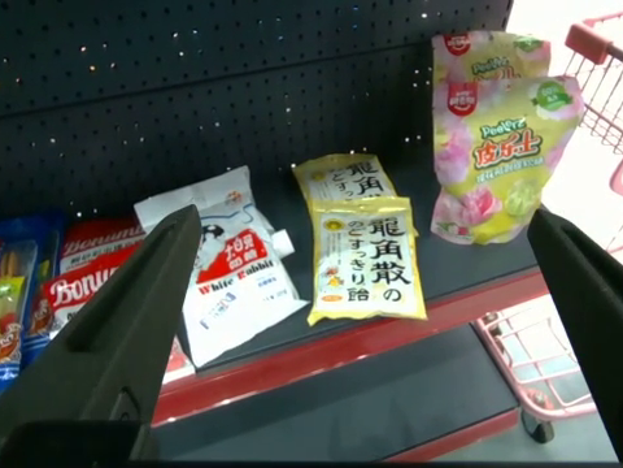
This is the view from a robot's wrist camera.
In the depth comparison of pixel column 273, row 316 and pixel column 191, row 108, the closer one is pixel column 273, row 316.
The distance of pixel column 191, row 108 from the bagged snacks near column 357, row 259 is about 0.291 meters.
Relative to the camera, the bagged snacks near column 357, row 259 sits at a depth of 0.515 meters.
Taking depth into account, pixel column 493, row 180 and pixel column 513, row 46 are 0.211 meters apart.
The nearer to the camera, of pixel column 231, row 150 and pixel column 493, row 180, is pixel column 493, row 180.
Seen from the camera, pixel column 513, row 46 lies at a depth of 0.571 meters.
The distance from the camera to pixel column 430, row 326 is 0.507 meters.
